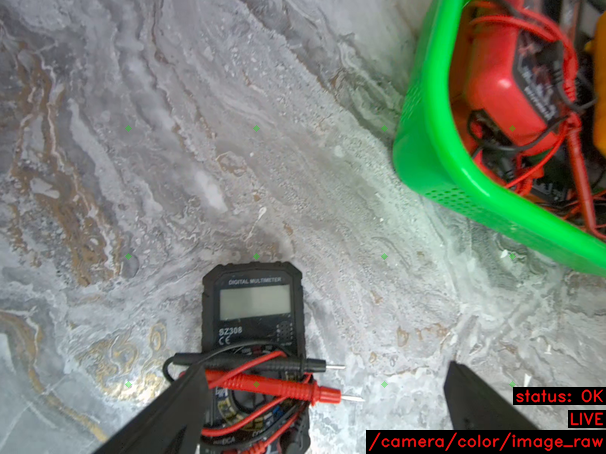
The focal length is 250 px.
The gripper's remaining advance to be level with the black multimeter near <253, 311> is 6.4 cm.
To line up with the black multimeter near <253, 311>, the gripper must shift left.
